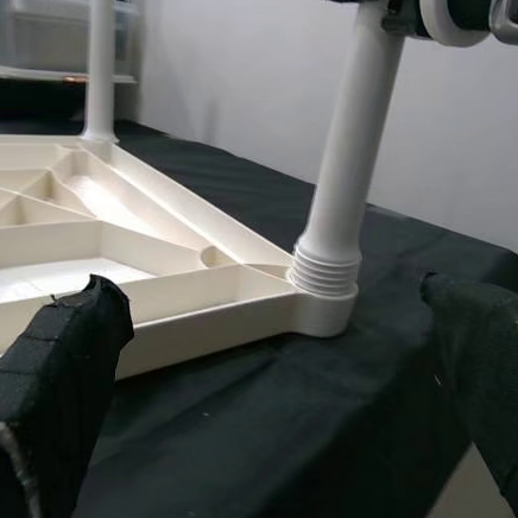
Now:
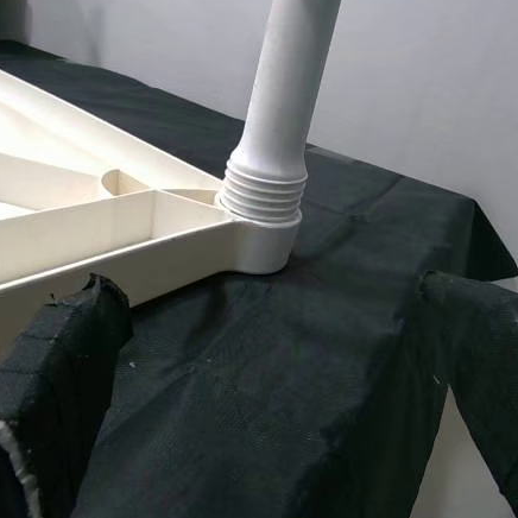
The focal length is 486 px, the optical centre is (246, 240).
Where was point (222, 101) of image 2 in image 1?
[298, 167]
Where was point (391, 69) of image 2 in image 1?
[441, 145]
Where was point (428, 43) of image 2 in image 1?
[472, 124]
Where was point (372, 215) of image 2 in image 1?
[416, 270]
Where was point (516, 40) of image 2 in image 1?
out of view
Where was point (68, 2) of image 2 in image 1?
[173, 90]
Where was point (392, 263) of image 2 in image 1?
[425, 308]
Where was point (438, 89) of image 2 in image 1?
[483, 162]
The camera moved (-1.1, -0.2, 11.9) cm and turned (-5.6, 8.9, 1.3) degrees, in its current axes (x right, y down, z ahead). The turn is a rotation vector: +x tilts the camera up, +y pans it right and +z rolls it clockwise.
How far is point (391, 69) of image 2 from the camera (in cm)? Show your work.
In image 1: (441, 145)
Lens distortion: small
With the camera's turn undone = (441, 145) rotated by (5.6, -8.9, -1.3) degrees = (359, 97)
Parallax in x = 359 - 391 = -32 px
Pixels from centre = 359 - 246 = 113 px
Depth = (focal length * move right - pixels from centre * move ahead) / parallax = (486 * (-1.1) - 113 * 11.9) / (-32) = (-534.6 - 1344.7) / (-32) = -1879.3 / (-32) = 58.7 cm
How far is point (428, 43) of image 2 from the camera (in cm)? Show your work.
In image 1: (472, 124)
Lens distortion: small
With the camera's turn undone = (472, 124) rotated by (5.6, -8.9, -1.3) degrees = (388, 76)
Parallax in x = 388 - 428 = -40 px
Pixels from centre = 388 - 246 = 142 px
Depth = (focal length * move right - pixels from centre * move ahead) / parallax = (486 * (-1.1) - 142 * 11.9) / (-40) = (-534.6 - 1689.8) / (-40) = -2224.4 / (-40) = 55.6 cm
